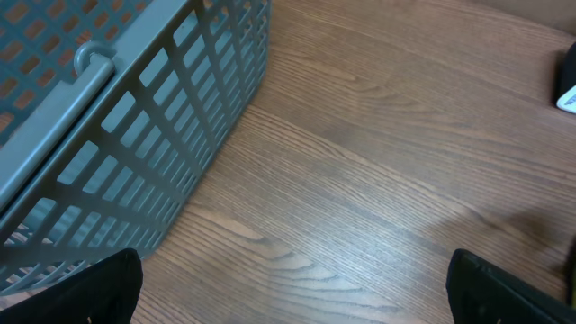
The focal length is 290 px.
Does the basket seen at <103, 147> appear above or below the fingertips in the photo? above
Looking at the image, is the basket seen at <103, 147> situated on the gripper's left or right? left
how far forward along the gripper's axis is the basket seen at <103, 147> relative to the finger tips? ~0.087 metres
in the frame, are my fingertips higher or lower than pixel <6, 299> higher
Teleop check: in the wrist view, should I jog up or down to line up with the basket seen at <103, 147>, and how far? up by 0.005 metres
